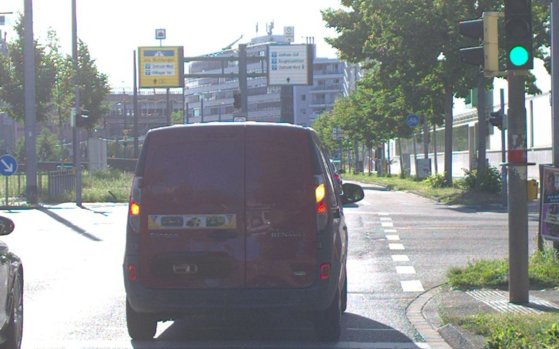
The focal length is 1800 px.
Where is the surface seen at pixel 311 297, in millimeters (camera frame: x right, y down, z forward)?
(244, 937, 13858)

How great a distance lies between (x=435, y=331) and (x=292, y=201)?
9.04 feet

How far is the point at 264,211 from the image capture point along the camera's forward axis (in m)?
13.9

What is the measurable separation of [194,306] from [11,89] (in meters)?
56.9

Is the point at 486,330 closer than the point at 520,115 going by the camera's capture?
Yes

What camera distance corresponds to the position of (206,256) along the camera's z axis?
13.9m

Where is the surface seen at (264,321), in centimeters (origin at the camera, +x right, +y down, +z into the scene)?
(-12, 118, 1449)

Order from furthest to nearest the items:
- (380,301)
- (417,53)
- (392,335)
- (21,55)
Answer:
(21,55)
(417,53)
(380,301)
(392,335)

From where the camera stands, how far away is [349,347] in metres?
14.4

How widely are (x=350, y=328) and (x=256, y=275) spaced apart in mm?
949

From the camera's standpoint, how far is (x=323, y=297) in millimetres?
13902

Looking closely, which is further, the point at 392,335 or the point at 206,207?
the point at 392,335

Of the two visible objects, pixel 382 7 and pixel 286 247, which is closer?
pixel 286 247

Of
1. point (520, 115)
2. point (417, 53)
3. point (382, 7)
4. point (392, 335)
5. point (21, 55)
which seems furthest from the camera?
point (21, 55)

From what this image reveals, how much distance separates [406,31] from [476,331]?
44.8 metres

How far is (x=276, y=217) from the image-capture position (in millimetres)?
13818

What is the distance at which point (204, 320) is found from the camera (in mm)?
14692

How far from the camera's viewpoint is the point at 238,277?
1385cm

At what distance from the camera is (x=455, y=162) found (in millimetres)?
78793

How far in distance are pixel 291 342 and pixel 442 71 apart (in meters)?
51.1

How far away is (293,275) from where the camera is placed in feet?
45.3

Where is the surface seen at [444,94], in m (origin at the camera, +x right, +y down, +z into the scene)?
(7.09, -3.42, 77.73)

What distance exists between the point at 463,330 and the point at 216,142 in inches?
103
